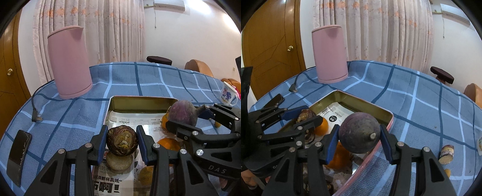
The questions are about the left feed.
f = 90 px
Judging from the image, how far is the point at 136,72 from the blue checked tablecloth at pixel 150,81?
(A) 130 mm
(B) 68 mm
B
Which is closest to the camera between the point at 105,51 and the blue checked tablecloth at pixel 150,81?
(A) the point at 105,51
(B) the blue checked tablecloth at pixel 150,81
B
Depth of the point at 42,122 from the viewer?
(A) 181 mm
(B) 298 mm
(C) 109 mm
A
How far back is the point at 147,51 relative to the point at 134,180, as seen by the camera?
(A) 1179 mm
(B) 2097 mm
B
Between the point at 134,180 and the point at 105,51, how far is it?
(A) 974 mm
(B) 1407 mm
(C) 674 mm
B
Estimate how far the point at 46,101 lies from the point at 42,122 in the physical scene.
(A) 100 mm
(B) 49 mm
A
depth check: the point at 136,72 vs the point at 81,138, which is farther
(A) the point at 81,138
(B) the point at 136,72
B
